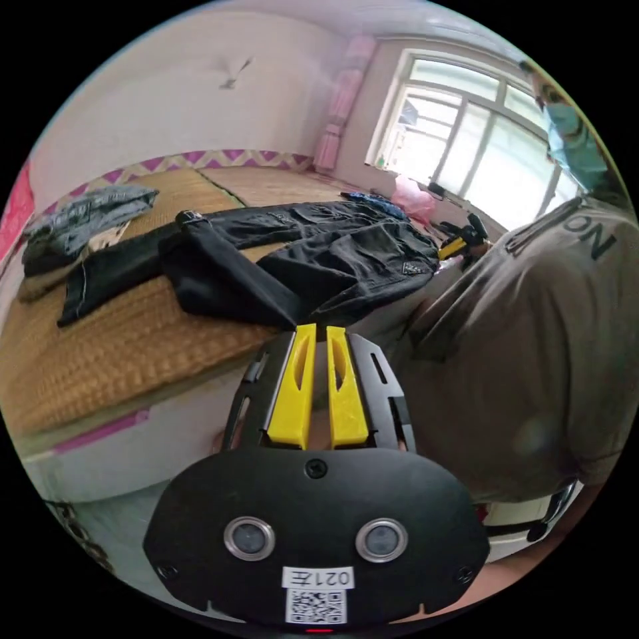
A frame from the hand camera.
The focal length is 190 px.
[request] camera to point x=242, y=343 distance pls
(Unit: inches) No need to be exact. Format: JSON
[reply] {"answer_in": 12}
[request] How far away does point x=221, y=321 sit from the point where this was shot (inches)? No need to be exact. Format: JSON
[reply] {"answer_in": 13}
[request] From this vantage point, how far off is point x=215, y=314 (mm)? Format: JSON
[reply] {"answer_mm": 318}
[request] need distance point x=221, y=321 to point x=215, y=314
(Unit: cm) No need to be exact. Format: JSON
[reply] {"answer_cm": 2}
